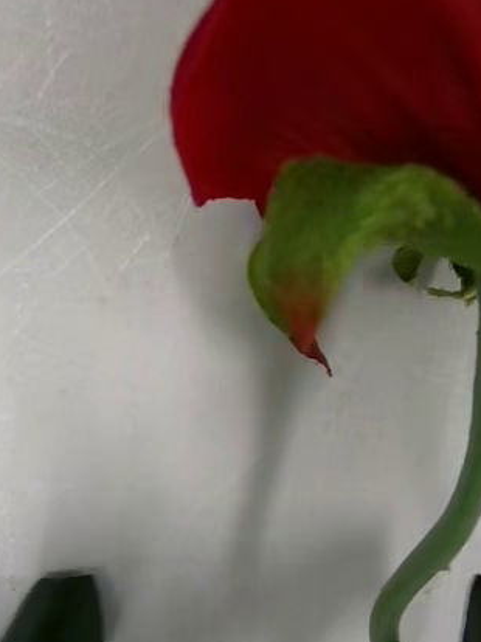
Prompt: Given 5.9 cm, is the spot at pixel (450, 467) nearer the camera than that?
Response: Nope

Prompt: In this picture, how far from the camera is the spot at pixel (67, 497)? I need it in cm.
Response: About 10.0 cm

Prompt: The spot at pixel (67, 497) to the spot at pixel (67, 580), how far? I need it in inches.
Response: About 0.6 in

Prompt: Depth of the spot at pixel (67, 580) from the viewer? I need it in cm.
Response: About 10.2 cm

